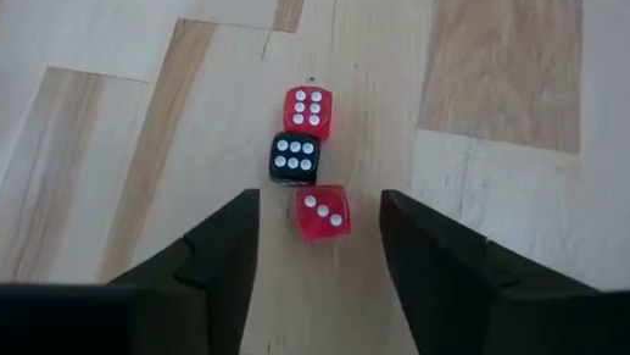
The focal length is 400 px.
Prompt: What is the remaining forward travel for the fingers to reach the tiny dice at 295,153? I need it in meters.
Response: 0.007

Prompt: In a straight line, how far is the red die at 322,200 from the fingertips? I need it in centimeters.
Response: 0.2

